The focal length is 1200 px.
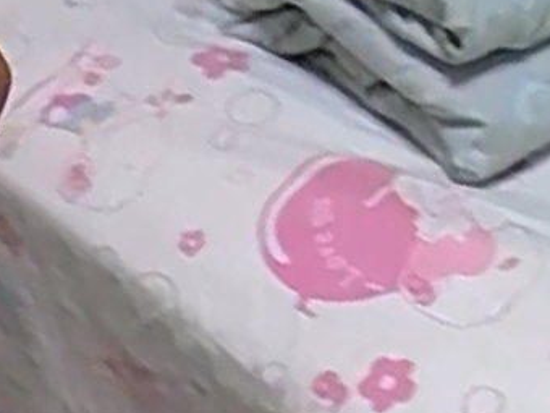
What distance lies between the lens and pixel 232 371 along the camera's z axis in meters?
0.772

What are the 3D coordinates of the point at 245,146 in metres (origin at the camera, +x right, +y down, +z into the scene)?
(-0.021, -0.042, 0.861)

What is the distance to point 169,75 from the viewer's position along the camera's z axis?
90.1 cm

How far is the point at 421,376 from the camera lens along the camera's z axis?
0.719m

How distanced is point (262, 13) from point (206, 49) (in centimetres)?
5.5

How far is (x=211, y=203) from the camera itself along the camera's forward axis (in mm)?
829

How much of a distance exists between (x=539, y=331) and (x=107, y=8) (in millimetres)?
458

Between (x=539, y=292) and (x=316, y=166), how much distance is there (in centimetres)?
18.0

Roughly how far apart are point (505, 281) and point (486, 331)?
1.50 inches

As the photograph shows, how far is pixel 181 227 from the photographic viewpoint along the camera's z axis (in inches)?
32.36

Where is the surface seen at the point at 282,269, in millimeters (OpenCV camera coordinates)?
(5, 41, 790)

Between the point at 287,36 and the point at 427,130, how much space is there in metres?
0.156

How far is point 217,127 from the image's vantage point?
2.863 feet

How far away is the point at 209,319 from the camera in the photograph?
782mm

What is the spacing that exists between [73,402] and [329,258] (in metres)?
0.292

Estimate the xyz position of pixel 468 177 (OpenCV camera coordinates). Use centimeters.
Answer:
(13.0, -1.9, 80.8)

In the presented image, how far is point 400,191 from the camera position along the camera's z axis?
804 mm

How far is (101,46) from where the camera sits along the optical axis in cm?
95.2
